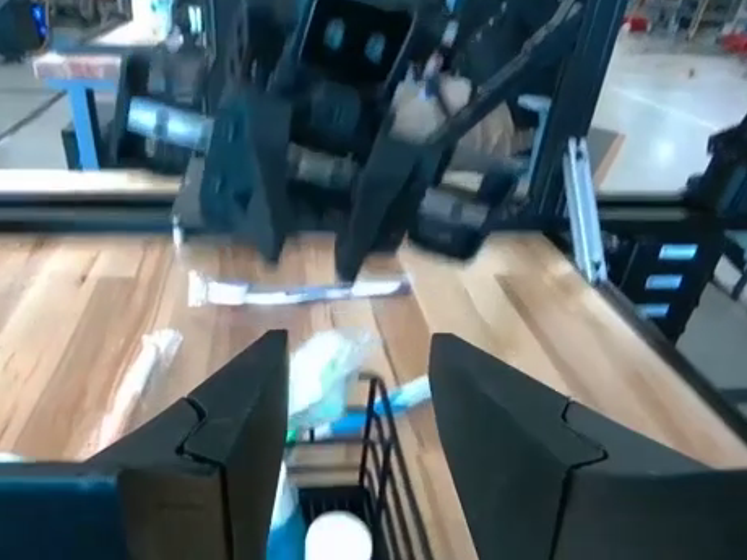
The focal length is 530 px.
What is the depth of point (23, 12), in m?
4.643
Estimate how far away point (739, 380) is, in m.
1.635
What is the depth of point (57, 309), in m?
0.460
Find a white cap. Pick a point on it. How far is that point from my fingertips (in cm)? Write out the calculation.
Where the fingertips would meet: at (360, 364), depth ≈ 11.0 cm
White cap: at (335, 528), depth ≈ 18.0 cm
Forward = object depth − fingertip depth = 18.0 − 11.0 = 7.0 cm
Right of the fingertips ≈ -0.2 cm
Down from the fingertips ≈ 6.9 cm
Total distance = √(forward² + right² + down²) = √(7.0² + (-0.2)² + 6.9²) = 9.8 cm
